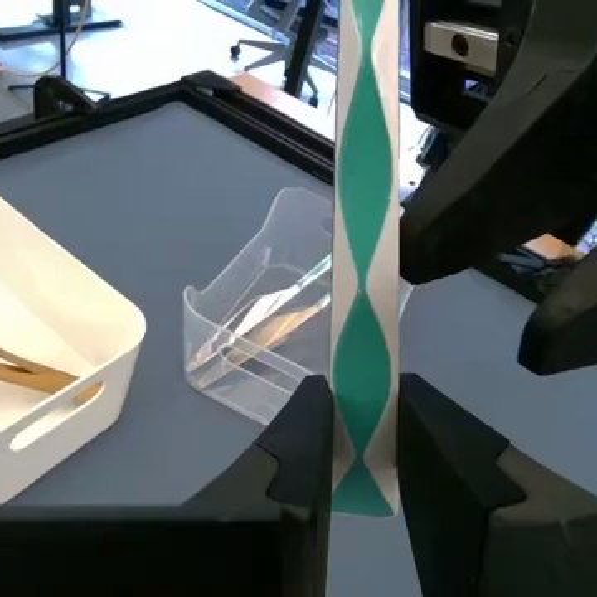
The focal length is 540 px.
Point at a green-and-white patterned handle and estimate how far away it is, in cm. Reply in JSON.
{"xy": [365, 276], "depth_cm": 9.3}
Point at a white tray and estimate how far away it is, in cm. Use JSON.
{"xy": [19, 431], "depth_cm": 26.1}
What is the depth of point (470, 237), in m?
0.107
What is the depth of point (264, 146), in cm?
68.2
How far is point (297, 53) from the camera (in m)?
2.239
